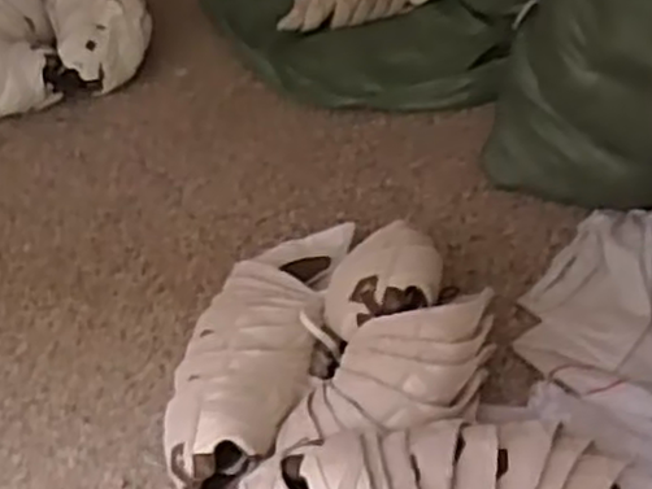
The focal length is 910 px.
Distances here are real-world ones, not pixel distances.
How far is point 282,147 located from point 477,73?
0.351 m

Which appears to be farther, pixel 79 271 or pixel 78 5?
pixel 78 5

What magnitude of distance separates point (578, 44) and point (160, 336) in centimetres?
64.9

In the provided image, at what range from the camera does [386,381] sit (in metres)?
0.966

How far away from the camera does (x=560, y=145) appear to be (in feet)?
4.319

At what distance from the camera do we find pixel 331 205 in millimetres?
1413

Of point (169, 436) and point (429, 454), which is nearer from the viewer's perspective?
point (429, 454)

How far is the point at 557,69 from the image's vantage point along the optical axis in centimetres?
118.0

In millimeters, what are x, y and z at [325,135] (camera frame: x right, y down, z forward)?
(-1, -180, 1542)

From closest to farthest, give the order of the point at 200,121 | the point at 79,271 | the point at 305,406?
the point at 305,406
the point at 79,271
the point at 200,121

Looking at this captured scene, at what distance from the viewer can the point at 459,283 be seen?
4.148 feet

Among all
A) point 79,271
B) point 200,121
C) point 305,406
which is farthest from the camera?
point 200,121

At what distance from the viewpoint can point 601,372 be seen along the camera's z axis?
111.2cm

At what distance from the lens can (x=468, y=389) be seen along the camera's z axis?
3.321 ft

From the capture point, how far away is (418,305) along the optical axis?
105.9 cm

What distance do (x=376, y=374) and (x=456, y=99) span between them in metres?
0.737

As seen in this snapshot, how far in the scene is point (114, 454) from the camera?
1.084m

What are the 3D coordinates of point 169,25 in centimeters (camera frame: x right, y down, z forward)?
(-30.7, -42.8, 183.8)

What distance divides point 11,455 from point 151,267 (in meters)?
0.347

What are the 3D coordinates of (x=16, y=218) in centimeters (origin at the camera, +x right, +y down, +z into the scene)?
(-48.7, -3.9, 144.7)

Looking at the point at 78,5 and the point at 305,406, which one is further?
the point at 78,5

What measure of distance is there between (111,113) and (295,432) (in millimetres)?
852

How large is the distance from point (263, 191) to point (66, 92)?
0.444 metres
